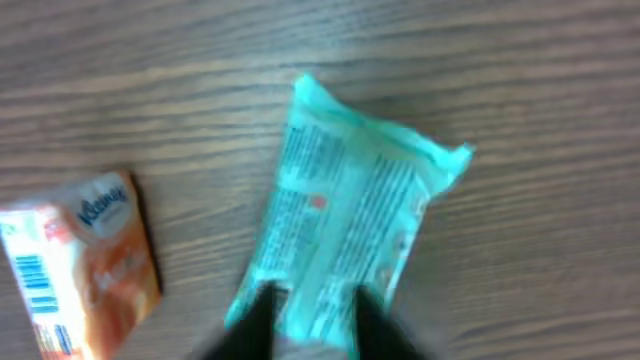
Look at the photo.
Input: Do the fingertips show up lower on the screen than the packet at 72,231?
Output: yes
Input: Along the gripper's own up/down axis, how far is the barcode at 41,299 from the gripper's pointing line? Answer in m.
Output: down by 0.021m
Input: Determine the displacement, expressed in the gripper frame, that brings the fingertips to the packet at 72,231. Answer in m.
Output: left by 0.092m; up by 0.003m; forward by 0.029m
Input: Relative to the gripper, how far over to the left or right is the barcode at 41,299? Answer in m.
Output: left by 0.105m
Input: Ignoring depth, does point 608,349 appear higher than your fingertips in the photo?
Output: no
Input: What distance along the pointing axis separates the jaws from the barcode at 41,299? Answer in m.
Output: approximately 0.019m
